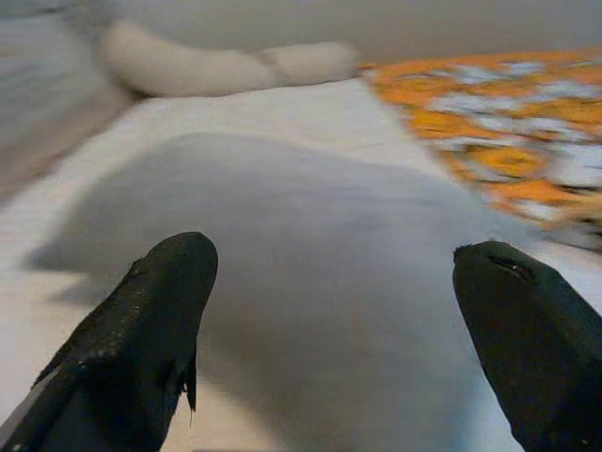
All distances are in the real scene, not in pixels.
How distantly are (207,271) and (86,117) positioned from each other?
3.151 ft

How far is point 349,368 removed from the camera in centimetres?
20.9

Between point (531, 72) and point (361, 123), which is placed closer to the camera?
point (361, 123)

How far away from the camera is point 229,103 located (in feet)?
3.28

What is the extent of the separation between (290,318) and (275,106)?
2.638 feet

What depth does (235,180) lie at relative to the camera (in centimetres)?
29.6

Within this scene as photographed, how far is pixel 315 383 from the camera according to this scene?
0.21m

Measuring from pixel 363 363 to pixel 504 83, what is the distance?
98.9 cm

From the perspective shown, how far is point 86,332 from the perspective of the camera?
6.2 cm

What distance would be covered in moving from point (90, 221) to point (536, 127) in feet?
2.44

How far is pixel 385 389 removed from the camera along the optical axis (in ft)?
0.66

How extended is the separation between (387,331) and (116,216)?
236mm

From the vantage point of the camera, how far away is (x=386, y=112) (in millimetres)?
864

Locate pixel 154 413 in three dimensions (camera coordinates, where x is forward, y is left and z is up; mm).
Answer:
(67, 26, -32)

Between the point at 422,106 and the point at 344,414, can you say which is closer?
the point at 344,414

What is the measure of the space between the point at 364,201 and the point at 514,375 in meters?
0.20

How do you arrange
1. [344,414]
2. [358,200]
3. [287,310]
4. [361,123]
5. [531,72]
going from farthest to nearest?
[531,72]
[361,123]
[358,200]
[287,310]
[344,414]

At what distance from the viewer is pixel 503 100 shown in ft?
2.81

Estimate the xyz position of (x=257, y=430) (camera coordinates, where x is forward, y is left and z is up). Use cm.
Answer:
(28.2, 3.4, -14.8)

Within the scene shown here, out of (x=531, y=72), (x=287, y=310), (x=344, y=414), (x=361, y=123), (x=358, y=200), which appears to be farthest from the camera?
(x=531, y=72)

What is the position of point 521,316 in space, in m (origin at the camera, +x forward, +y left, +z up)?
(0.074, -0.042, -0.017)

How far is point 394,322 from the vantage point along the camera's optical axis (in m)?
0.22

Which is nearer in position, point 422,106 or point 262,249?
point 262,249
